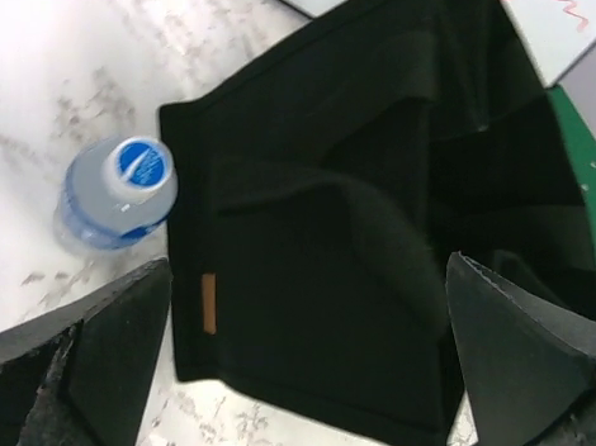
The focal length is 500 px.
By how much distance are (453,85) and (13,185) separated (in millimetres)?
349

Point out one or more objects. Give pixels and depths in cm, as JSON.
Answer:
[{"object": "bottle", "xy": [121, 194], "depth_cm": 25.6}]

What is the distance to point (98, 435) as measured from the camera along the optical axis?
10.1cm

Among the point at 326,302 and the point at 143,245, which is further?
the point at 143,245

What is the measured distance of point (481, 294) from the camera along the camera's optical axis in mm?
116

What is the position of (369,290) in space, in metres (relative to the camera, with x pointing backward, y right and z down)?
(-0.260, 0.037, 0.035)

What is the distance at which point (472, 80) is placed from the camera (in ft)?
0.927

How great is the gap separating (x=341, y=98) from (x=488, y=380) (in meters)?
0.185

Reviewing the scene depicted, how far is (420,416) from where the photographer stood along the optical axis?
0.225m

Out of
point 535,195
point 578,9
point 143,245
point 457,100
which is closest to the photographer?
point 457,100

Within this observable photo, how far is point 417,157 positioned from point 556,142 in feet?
0.396

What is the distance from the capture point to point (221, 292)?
1.366 feet

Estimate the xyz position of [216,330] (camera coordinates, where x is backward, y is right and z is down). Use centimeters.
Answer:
(-42.9, -7.0, 9.1)

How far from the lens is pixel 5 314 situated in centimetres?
39.3

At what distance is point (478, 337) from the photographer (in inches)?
4.65

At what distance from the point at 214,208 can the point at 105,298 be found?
0.580 feet

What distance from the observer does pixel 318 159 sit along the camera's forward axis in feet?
0.901

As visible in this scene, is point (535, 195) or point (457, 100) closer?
point (457, 100)
